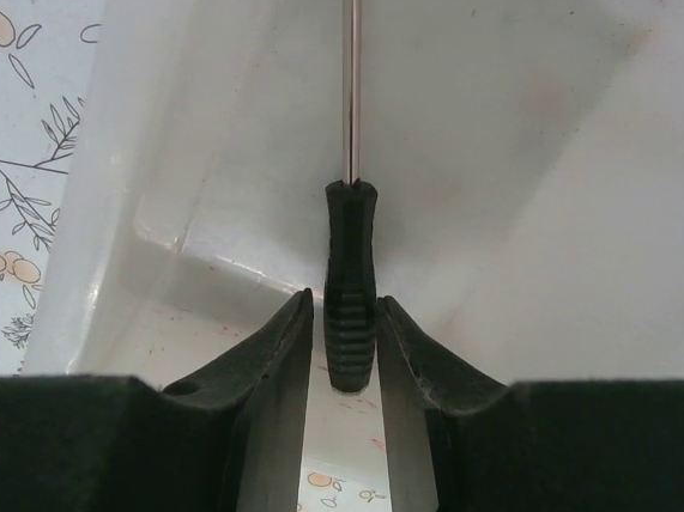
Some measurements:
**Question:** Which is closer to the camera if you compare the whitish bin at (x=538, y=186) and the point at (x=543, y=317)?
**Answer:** The whitish bin at (x=538, y=186) is closer.

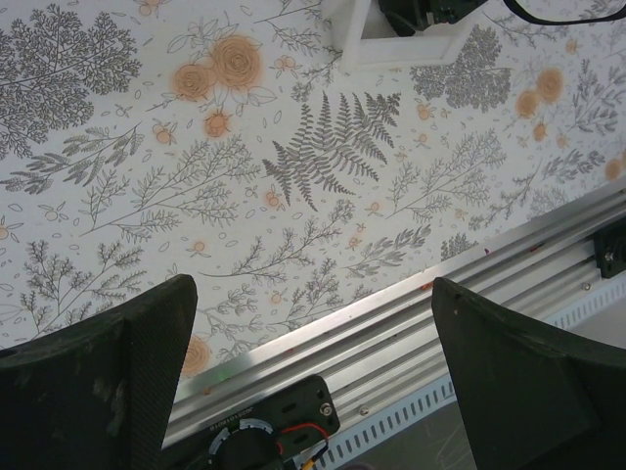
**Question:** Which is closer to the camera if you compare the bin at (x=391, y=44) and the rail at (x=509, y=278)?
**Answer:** The bin is closer.

